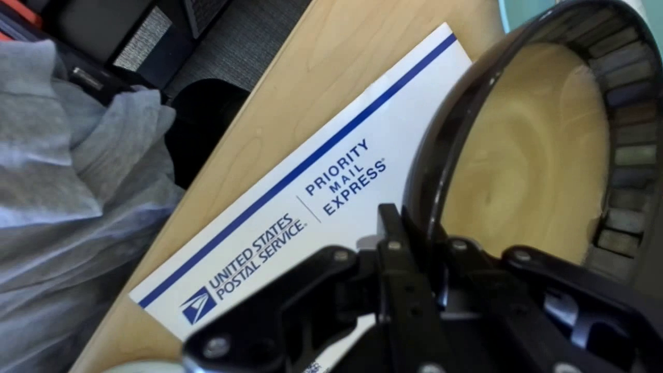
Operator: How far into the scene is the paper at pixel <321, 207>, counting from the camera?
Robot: ~29.4 cm
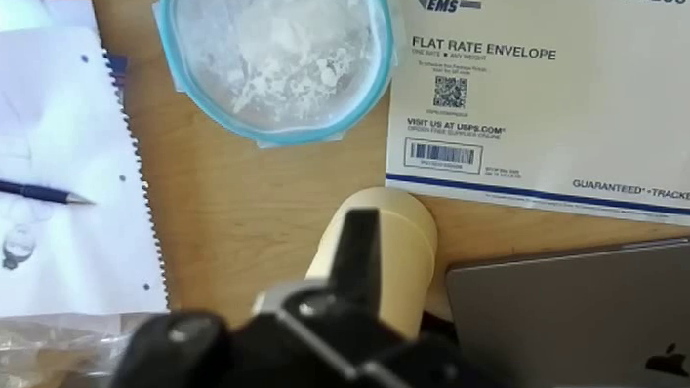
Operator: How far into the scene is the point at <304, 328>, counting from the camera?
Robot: ~11.3 cm
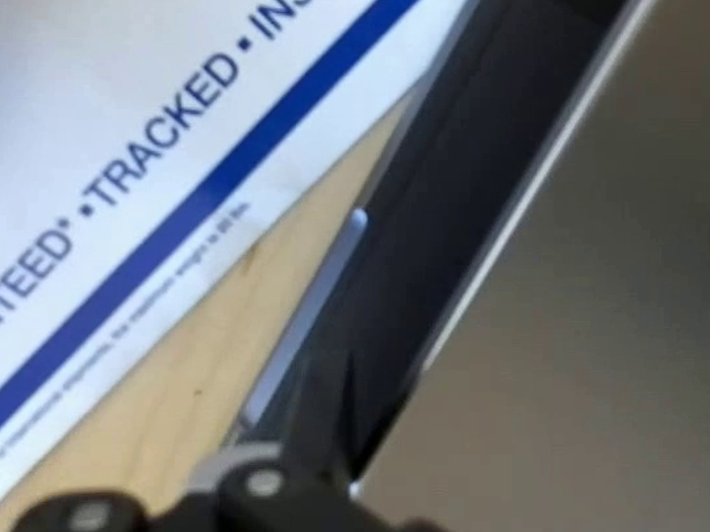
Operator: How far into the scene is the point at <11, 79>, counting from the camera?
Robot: ~17.9 cm
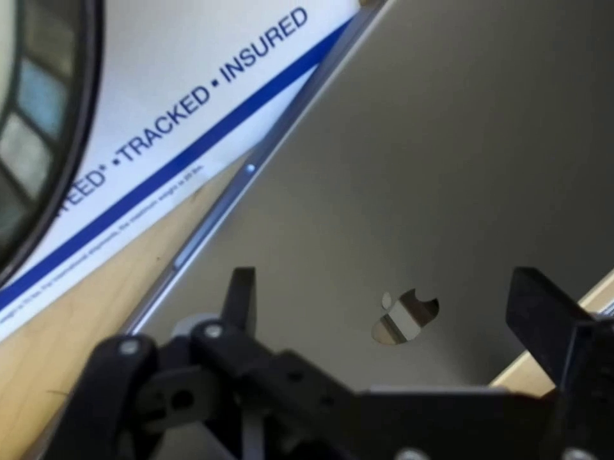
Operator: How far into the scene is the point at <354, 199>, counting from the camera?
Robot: ~20.0 cm
